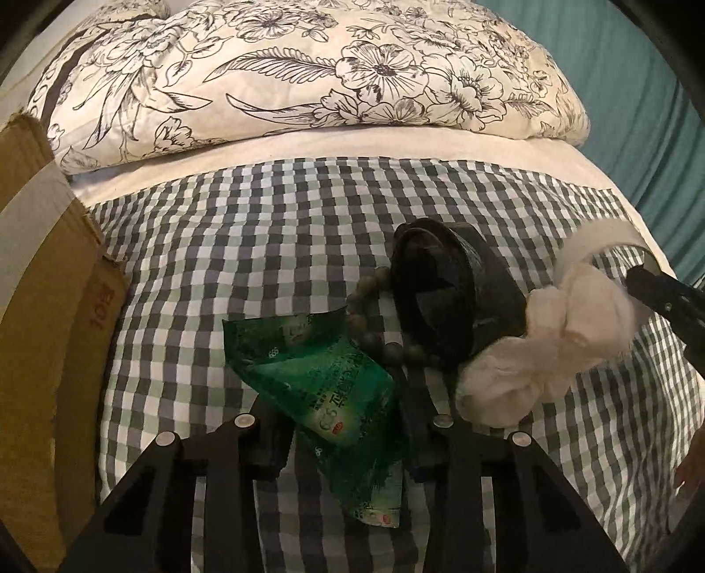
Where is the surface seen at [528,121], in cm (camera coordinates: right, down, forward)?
(27.2, -26.3, 25.8)

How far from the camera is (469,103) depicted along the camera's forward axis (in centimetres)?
23.9

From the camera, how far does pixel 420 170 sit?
0.205 meters

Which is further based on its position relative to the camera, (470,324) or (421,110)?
(421,110)

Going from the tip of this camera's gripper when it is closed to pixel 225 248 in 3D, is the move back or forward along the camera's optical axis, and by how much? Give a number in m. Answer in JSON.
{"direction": "forward", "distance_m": 0.033}

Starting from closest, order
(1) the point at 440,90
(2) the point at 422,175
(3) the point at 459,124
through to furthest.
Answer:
(2) the point at 422,175, (1) the point at 440,90, (3) the point at 459,124

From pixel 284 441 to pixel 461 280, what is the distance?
89mm

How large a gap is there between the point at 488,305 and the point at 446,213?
10.1 centimetres

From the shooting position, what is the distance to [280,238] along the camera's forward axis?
0.168 meters

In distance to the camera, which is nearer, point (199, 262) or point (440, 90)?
point (199, 262)

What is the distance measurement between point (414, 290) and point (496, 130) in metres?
0.325

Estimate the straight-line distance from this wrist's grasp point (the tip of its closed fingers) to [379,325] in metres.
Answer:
0.031

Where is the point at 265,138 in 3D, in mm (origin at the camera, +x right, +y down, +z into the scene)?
(-85, -180, 251)

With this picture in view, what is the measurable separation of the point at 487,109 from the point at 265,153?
282 mm

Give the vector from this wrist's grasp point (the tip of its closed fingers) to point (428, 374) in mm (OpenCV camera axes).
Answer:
(42, 1, -5)

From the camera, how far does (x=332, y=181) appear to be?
199mm

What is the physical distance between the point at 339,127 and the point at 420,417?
29.5cm

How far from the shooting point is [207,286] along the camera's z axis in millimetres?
148

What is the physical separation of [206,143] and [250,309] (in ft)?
0.757

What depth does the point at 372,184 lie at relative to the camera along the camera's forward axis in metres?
0.197

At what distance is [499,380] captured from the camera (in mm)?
86

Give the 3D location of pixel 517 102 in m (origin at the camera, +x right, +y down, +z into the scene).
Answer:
(0.243, -0.279, 0.239)

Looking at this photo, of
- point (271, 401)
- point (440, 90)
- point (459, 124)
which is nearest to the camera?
point (271, 401)

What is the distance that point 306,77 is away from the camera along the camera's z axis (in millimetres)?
201

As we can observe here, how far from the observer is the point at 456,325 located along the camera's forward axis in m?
0.107

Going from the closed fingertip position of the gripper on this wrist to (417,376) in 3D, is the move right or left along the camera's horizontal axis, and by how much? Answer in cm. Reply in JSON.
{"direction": "right", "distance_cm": 3.7}
